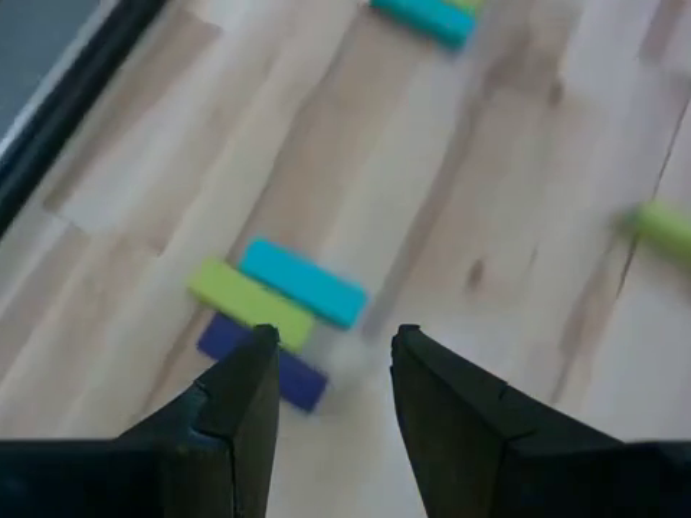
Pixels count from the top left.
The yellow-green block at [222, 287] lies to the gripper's left.
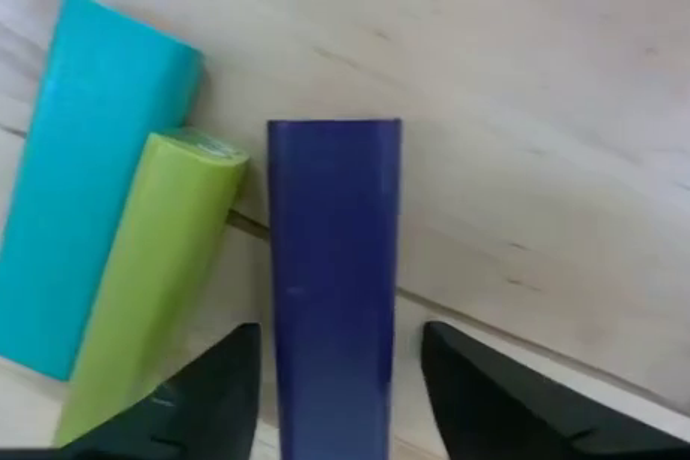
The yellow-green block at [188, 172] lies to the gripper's left.
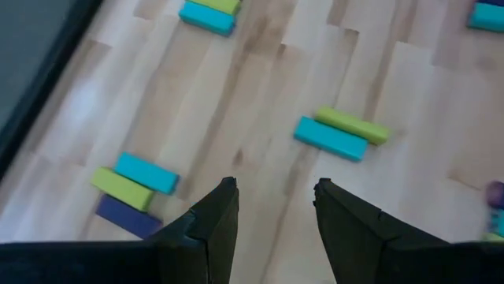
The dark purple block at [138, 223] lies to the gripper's left.
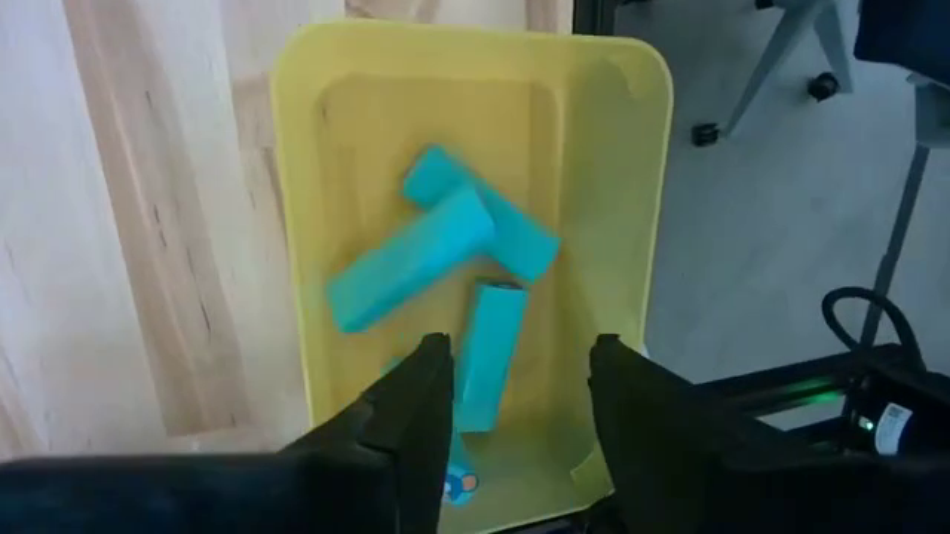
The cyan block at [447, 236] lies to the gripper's left.
